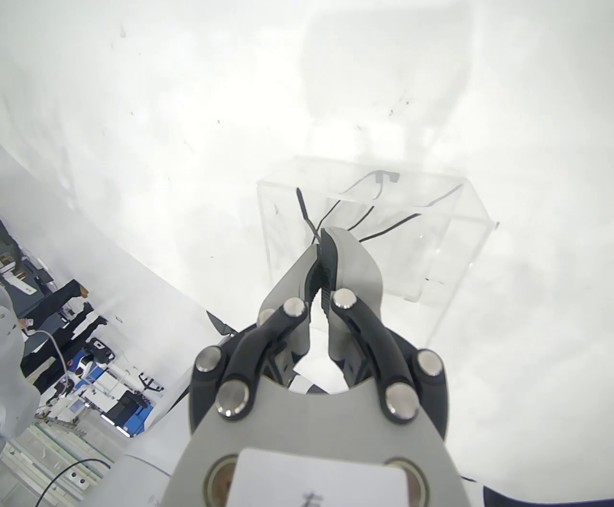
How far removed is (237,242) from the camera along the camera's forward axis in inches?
7.40

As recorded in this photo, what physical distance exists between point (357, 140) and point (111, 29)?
17.3cm

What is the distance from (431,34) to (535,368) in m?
0.213

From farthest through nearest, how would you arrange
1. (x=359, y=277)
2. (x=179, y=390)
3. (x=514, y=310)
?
1. (x=179, y=390)
2. (x=514, y=310)
3. (x=359, y=277)

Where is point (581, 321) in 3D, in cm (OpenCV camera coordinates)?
(14.9, 4.4, 12.6)

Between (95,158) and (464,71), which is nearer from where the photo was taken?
(464,71)

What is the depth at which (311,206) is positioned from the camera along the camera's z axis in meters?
0.144

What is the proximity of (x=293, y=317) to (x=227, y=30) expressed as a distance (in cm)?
13.9

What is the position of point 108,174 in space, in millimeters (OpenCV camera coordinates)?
(-202, -68, 199)

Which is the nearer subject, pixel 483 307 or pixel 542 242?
pixel 542 242

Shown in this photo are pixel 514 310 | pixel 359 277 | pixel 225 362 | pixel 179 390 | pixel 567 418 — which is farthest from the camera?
pixel 179 390

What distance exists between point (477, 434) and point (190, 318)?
227.8 centimetres

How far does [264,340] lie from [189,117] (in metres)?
0.145

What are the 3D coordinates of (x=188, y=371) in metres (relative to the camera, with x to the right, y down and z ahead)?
(-0.338, 0.322, 0.560)

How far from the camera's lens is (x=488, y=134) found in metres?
0.095

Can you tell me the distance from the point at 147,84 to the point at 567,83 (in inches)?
8.47

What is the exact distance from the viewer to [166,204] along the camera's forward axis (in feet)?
0.637

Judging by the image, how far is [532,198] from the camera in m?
0.102

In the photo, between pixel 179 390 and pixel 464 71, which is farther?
pixel 179 390

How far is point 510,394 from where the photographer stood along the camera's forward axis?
0.180 metres

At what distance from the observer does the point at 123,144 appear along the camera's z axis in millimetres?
171

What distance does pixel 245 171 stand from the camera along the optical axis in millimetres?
147

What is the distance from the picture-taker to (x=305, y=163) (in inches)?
5.11
